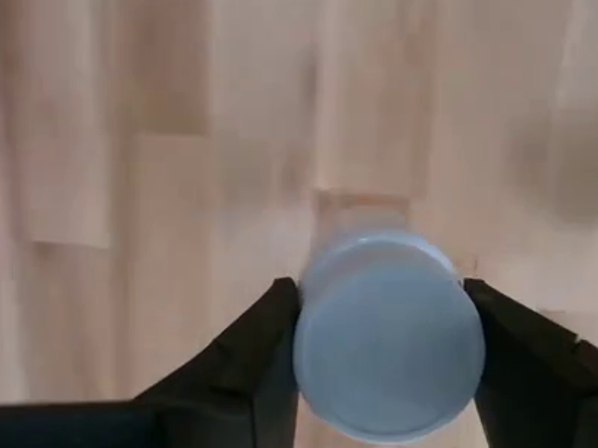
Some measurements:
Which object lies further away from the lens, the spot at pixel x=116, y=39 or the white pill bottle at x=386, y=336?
The spot at pixel x=116, y=39.
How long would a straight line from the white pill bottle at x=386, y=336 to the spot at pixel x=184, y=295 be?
0.143m.
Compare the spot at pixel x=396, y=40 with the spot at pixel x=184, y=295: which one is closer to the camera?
The spot at pixel x=396, y=40.
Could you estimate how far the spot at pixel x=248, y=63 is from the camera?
0.187m.
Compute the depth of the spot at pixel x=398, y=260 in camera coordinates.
0.089m.
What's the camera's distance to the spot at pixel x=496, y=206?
0.187m.
